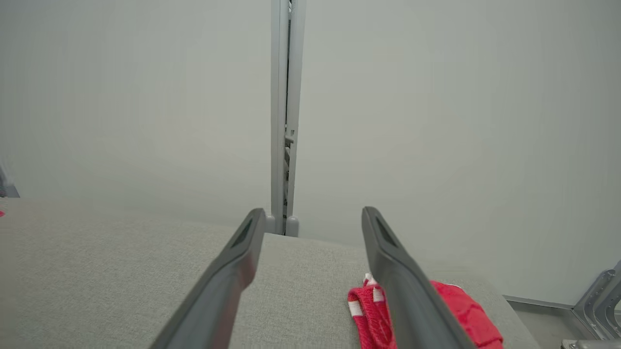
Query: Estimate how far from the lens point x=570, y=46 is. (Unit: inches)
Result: About 18.8 in.
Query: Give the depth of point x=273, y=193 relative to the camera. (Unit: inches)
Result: About 27.9 in.
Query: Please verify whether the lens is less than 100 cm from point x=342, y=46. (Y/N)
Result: Y.
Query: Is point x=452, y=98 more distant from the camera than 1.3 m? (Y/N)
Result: N.
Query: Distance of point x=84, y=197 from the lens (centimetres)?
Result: About 77.7 cm.
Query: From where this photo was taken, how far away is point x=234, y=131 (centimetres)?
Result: About 63.9 cm.
